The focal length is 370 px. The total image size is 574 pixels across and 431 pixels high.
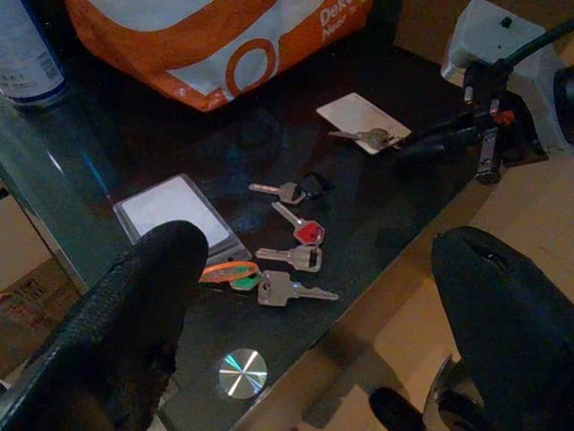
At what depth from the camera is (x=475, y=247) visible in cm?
8.3

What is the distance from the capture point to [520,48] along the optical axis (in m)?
0.187

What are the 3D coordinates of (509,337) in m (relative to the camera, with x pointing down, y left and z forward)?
(0.022, -0.041, 0.068)

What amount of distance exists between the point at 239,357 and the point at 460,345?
0.572ft

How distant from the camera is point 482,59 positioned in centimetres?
19.7

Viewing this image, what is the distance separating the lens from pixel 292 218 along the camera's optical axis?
28.3 cm

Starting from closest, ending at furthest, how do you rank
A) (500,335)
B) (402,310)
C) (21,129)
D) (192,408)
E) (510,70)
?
1. (500,335)
2. (510,70)
3. (192,408)
4. (21,129)
5. (402,310)

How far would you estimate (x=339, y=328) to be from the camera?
26.9cm

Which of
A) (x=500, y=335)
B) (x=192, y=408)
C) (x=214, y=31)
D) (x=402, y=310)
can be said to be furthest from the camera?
(x=402, y=310)

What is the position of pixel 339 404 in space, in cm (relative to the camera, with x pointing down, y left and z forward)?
(37.4, -10.4, 73.9)

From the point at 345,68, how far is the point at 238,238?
0.256 meters

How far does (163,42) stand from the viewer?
0.294 metres

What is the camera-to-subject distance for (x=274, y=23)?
0.331m

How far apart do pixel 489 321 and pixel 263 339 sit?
0.183 meters

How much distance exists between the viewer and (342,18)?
389 millimetres

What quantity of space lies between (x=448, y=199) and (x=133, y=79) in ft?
1.126

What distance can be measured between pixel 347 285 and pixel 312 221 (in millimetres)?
55

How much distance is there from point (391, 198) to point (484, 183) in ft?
0.266

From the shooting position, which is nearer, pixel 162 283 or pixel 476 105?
pixel 162 283

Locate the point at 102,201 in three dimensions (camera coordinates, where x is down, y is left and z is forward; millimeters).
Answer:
(-15, 152, 300)

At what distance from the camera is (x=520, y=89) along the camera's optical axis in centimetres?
19.8

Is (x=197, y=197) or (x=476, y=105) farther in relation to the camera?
(x=197, y=197)

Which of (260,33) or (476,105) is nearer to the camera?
(476,105)
